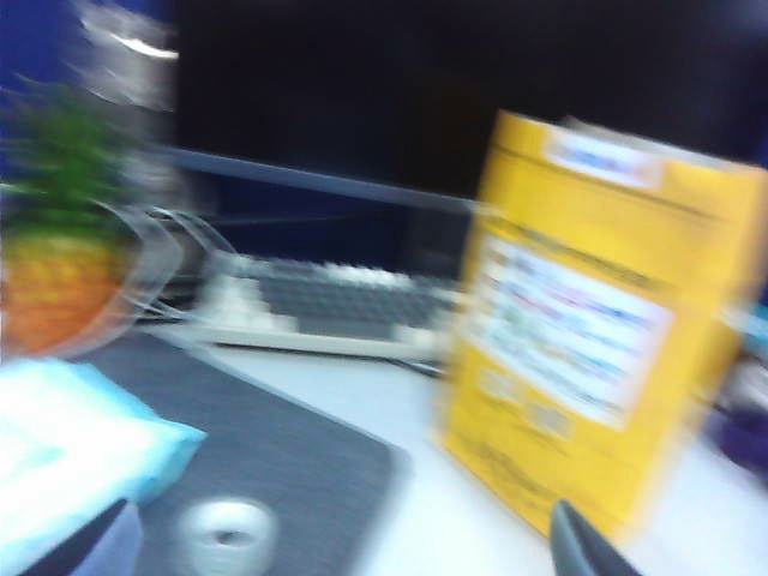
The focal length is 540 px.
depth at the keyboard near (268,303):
56.5 cm
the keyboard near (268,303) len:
27.0 cm
